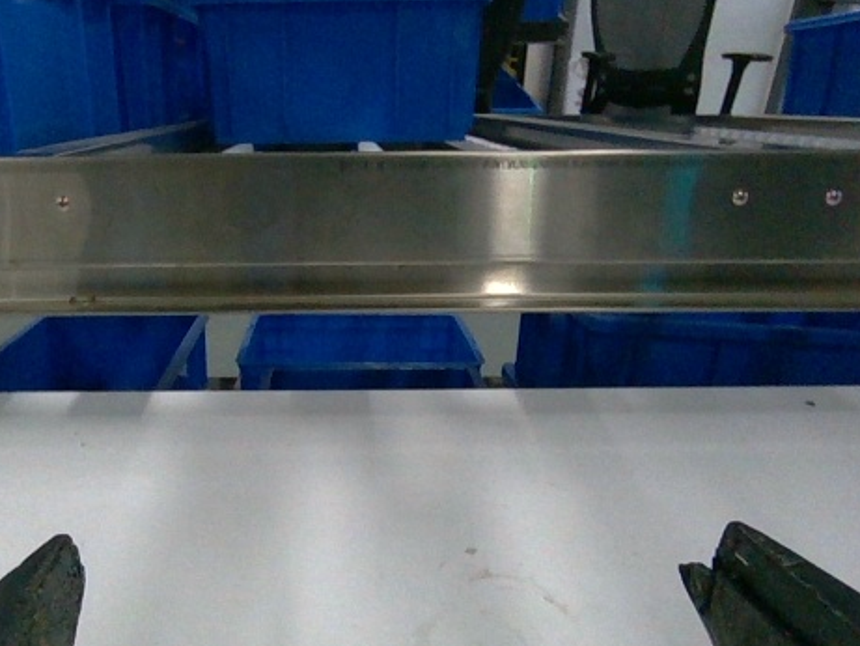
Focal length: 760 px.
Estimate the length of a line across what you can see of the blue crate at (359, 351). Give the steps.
Physical size: about 41.8 cm
Opposite edges: (239, 351), (478, 351)
Apparent size = 478 - 239 = 239 px
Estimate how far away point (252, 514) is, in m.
0.439
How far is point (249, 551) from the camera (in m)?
0.411
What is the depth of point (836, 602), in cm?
7.9
